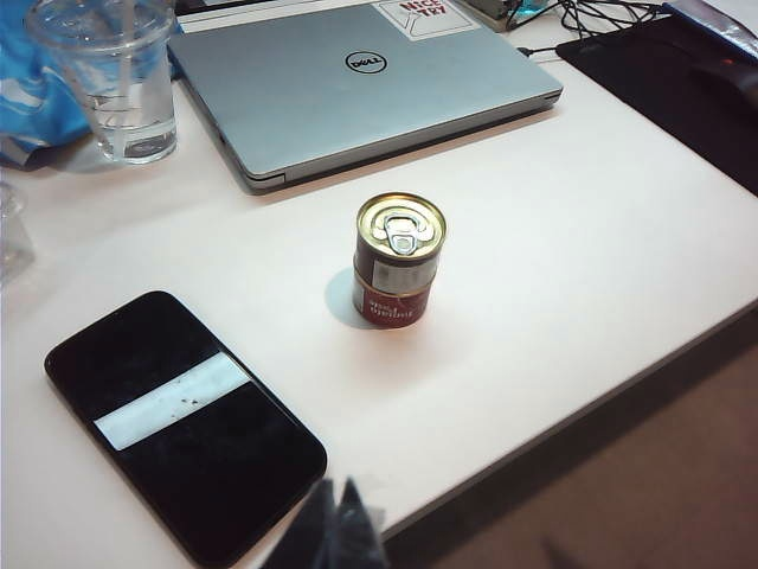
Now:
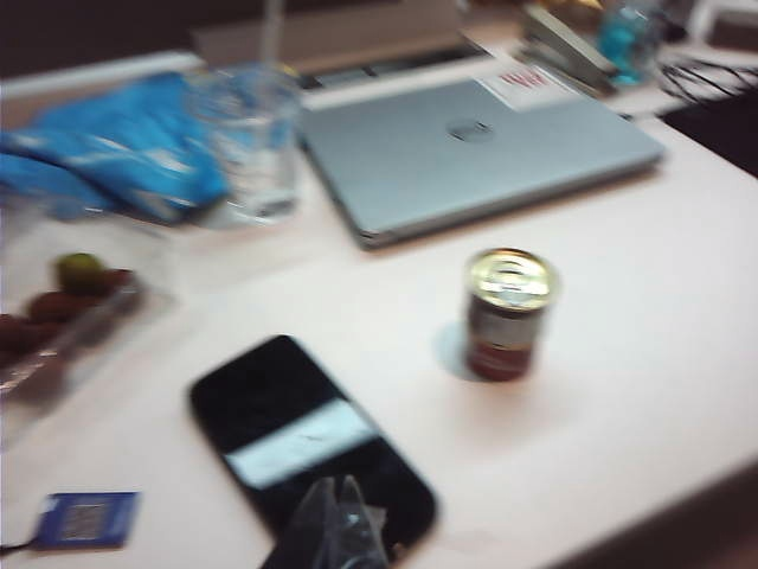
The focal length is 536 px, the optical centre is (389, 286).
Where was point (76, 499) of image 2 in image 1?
out of view
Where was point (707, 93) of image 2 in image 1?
[601, 26]
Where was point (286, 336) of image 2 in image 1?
[160, 292]
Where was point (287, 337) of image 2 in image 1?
[161, 293]
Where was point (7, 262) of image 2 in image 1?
out of view
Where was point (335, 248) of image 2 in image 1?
[218, 192]
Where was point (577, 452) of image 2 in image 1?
[463, 393]
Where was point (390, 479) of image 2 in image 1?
[274, 436]
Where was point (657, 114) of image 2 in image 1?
[554, 48]
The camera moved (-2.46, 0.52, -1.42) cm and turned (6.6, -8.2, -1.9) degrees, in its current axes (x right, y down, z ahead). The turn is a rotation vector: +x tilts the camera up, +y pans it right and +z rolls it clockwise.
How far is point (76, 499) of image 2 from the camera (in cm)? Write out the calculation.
Match in image 1: out of view, so can't triangulate
Depth ≈ 30.3 cm
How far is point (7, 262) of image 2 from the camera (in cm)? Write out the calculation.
Match in image 1: out of view, so can't triangulate
Depth ≈ 44.9 cm
